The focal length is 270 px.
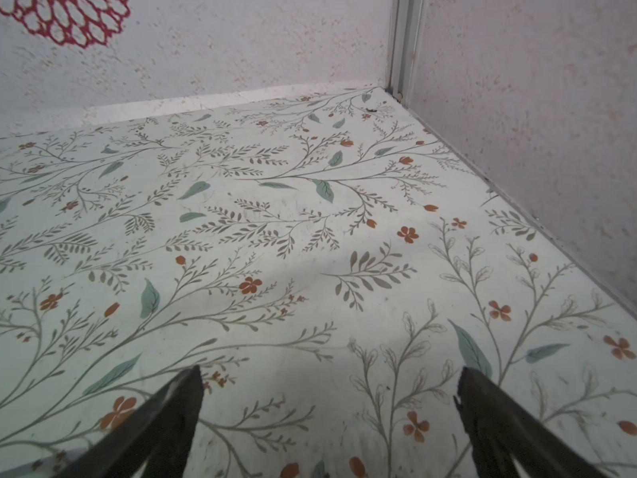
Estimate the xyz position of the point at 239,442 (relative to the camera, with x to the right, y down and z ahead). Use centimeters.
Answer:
(-3.8, 9.3, 13.5)

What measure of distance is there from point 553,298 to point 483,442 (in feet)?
0.455

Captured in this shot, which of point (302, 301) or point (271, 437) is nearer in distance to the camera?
point (271, 437)

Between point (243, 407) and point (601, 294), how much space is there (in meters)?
0.234

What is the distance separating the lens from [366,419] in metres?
0.136

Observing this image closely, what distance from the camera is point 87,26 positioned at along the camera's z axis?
1.202 feet

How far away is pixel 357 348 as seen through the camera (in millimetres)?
160

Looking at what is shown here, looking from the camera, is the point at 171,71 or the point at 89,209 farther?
the point at 171,71

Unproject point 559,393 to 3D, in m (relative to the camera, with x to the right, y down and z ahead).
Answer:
(0.127, 0.076, 0.135)

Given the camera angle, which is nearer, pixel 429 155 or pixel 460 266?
pixel 460 266

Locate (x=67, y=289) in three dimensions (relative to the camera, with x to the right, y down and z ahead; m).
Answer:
(-0.181, 0.034, 0.205)

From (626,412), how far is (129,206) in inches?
14.90

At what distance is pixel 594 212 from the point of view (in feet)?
0.743

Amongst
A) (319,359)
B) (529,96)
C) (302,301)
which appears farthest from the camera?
(529,96)

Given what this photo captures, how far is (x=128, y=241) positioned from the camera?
9.18 inches

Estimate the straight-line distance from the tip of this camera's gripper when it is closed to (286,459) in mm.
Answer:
62

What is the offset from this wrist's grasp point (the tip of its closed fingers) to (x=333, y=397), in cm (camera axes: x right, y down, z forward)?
(0.4, 3.1, 4.8)

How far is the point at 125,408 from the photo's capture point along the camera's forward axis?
0.491ft

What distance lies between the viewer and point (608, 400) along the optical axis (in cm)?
13.1

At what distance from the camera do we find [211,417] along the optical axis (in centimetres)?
14.3

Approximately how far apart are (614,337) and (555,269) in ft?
0.157

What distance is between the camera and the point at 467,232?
0.697 ft

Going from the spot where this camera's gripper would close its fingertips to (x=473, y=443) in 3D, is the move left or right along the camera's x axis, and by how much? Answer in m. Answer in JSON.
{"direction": "right", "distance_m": 0.046}

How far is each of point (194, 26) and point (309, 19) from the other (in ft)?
0.553

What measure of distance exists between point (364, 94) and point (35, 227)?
0.420 meters

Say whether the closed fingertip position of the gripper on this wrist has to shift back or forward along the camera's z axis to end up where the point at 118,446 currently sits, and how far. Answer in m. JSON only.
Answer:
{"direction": "back", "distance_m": 0.030}

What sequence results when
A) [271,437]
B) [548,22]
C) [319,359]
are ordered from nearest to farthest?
[271,437] → [319,359] → [548,22]
